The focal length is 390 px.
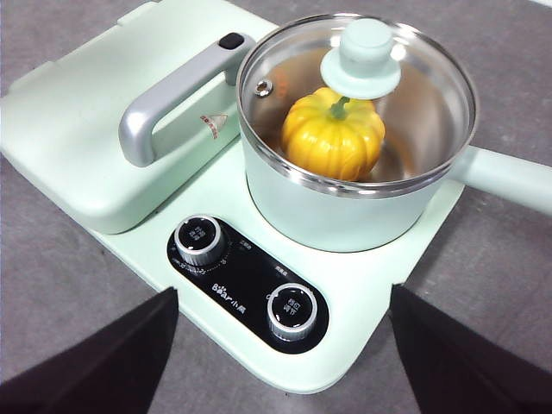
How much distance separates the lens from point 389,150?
31.9 cm

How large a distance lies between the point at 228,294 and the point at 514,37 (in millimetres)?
523

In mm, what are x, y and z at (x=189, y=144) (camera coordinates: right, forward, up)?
(-74, 309, 49)

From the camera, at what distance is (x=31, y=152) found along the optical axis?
29.8 cm

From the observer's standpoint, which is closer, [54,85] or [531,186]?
[531,186]

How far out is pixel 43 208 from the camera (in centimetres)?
37.3

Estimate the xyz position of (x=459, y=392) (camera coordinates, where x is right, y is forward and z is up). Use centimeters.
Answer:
(3.7, 8.2, -3.9)

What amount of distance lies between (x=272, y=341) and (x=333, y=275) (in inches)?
2.56

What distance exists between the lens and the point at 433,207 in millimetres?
319

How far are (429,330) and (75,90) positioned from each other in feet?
1.122

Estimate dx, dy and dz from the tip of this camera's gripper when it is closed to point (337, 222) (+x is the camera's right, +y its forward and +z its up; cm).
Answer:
(3.5, 13.2, 1.8)

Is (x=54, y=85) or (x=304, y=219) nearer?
(x=304, y=219)

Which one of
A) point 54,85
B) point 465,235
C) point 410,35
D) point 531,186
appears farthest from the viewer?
point 465,235

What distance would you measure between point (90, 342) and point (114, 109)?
10.77 inches

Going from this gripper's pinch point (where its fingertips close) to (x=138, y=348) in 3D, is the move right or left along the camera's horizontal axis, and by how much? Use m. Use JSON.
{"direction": "left", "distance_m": 0.036}

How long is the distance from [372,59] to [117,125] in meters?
0.203

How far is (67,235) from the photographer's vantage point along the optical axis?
35.8 centimetres

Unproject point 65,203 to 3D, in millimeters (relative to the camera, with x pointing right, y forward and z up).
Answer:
(-162, 290, 1)

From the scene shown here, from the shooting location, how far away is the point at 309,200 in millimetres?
241

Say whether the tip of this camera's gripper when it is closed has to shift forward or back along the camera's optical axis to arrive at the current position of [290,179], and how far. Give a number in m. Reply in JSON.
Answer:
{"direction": "forward", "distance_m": 0.111}

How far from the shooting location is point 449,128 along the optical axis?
26.3 centimetres

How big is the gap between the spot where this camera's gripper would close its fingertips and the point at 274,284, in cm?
15.8

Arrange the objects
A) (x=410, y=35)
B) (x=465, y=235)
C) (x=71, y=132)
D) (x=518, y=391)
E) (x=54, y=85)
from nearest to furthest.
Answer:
(x=518, y=391) < (x=410, y=35) < (x=71, y=132) < (x=54, y=85) < (x=465, y=235)

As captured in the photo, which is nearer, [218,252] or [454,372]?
[454,372]

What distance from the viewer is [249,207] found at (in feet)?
1.033

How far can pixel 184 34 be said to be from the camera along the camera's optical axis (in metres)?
0.375
